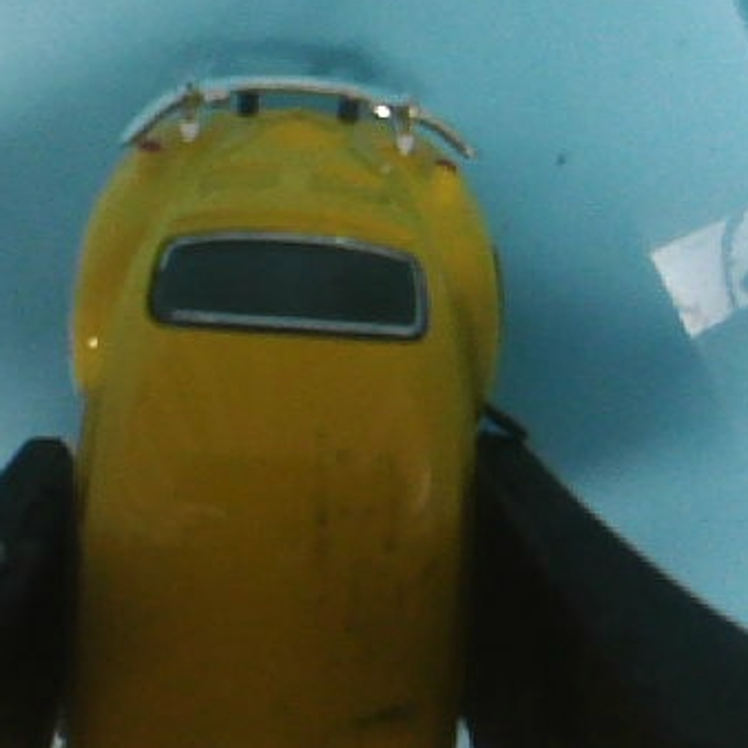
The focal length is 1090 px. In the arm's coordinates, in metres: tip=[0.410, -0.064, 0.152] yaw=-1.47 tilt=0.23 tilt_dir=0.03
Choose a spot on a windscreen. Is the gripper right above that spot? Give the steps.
Windscreen: pixel (297, 284)
Where the gripper would land: (263, 573)
Error right in the image ≈ 0.002 m
Error up in the image ≈ 0.033 m
Image right, in the arm's axes = (cos(yaw), sin(yaw)) = (cos(-1.47), sin(-1.47)) = (0.101, -0.995)
Image up, in the arm's axes = (-sin(yaw), cos(yaw)) = (0.995, 0.101)
Move = error right × image right + error up × image up = 0.002 × (0.101, -0.995) + 0.033 × (0.995, 0.101) = (0.033, 0.001) m
Goal = tip + move = (0.410, -0.064) + (0.033, 0.001) = (0.443, -0.063) m
Length of the move = √(0.033² + 0.001²) = 0.033 m
Lined up (within 0.02 m)? 0.033 ≥ 0.02, so no
